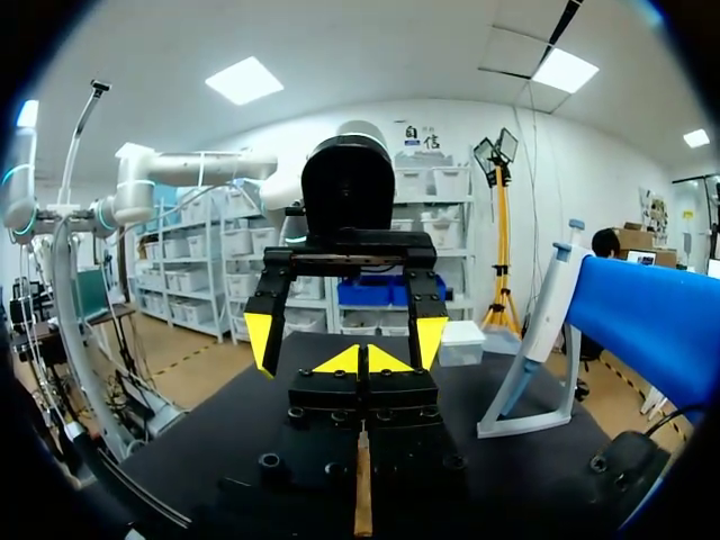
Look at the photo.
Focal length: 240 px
[request] Distance from point (x=450, y=80) to point (x=209, y=315)?
A: 8.6 feet
B: 12.7 feet
[reply] B
[request] By how much does the camera's distance to point (x=450, y=80) exceed its distance to the pipette at (x=550, y=321)?
A: 2.5 feet
B: 3.6 feet
C: 5.1 feet
D: 7.4 feet
[reply] C
[request] Which is closer: point (x=209, y=315), point (x=484, y=135)?
A: point (x=484, y=135)
B: point (x=209, y=315)
[reply] A
[request] So how far away from us is point (x=468, y=142) in this picture?
A: 10.5 feet
B: 6.9 feet
C: 15.9 feet
D: 24.1 feet
[reply] B
[request] camera to point (x=307, y=244) distance pls
[reply] 0.6 feet.
